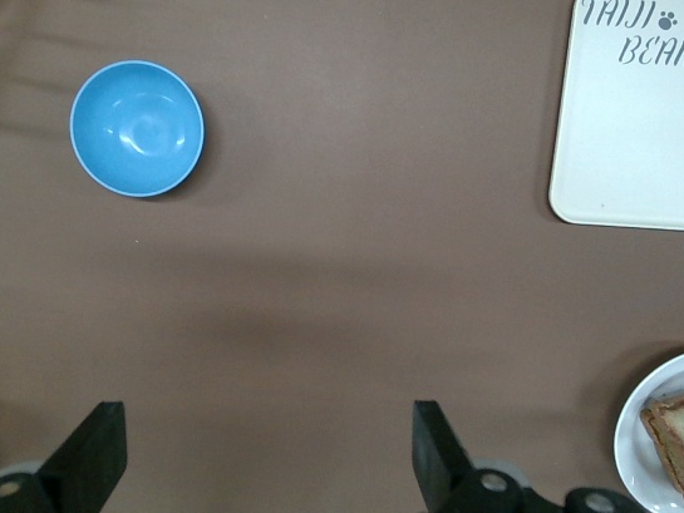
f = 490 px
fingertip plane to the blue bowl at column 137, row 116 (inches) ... 14.4
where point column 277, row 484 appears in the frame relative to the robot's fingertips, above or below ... below
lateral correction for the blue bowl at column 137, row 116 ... left
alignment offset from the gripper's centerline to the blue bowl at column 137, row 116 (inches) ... 6.5 to the left, then 5.9 up
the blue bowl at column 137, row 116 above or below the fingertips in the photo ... above
